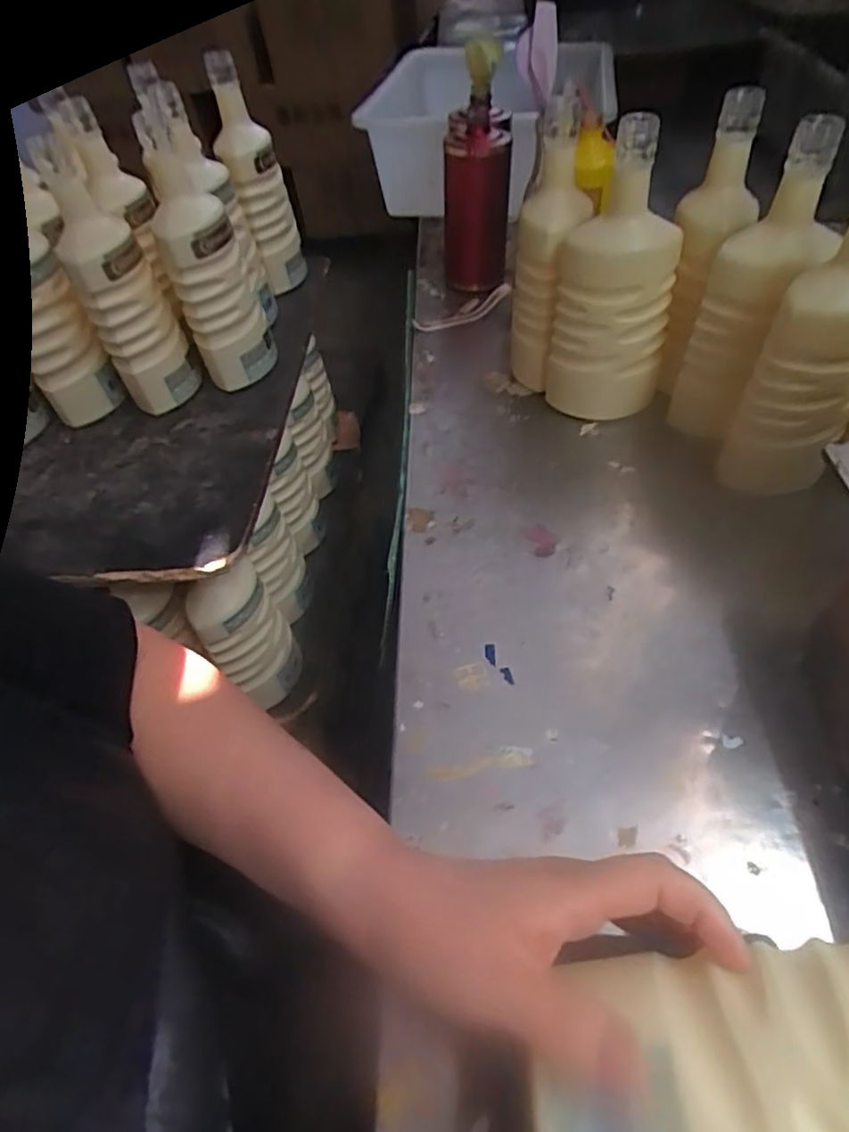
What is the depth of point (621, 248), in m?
0.561
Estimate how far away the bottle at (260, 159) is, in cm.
72.4
